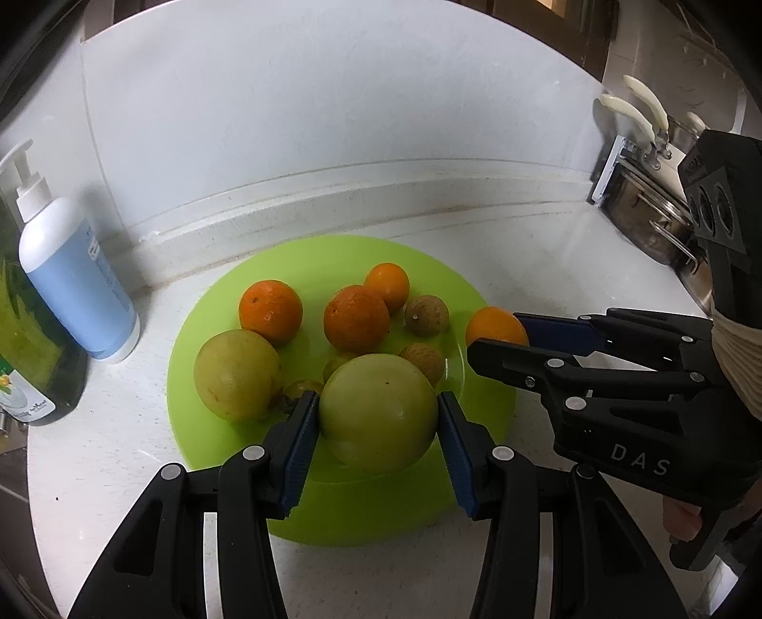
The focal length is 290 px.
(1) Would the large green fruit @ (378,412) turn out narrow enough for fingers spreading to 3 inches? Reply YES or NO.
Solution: YES
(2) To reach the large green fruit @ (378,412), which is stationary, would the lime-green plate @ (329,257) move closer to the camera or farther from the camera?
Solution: closer
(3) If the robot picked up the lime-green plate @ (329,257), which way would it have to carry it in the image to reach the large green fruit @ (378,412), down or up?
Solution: down
